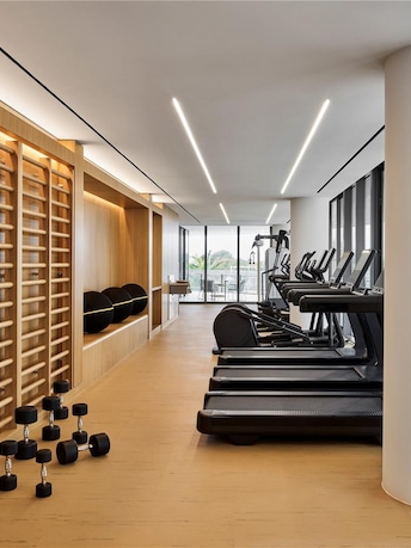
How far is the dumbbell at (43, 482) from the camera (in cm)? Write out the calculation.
Opposite edges: (43, 448), (43, 498)
Actual size: about 29.0 cm
Size in the image = 498 - 448 = 50 px
Focal length: about 570 px
Distance from the camera = focal length * actual size / size in the image = 570 * 29.0 / 50 = 330.6 cm
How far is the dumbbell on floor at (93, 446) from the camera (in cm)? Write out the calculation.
Opposite edges: (56, 454), (110, 442)
Actual size: about 38.4 cm
Size in the image = sqrt((110 - 56)^2 + (454 - 442)^2) = 55 px
Distance from the camera = focal length * actual size / size in the image = 570 * 38.4 / 55 = 398.0 cm
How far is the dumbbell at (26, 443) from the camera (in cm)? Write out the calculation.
Opposite edges: (25, 405), (25, 460)
Actual size: about 35.2 cm
Size in the image = 460 - 405 = 55 px
Distance from the camera = focal length * actual size / size in the image = 570 * 35.2 / 55 = 364.8 cm
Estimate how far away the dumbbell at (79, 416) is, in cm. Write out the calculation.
Opposite edges: (80, 402), (80, 444)
Actual size: about 30.6 cm
Size in the image = 444 - 402 = 42 px
Distance from the camera = focal length * actual size / size in the image = 570 * 30.6 / 42 = 415.3 cm
